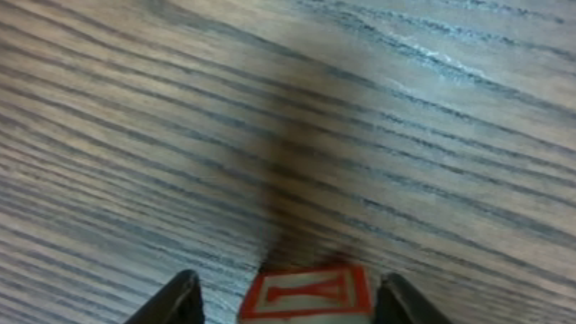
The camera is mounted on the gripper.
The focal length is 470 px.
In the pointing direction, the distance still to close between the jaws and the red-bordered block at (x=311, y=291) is 1 centimetre.
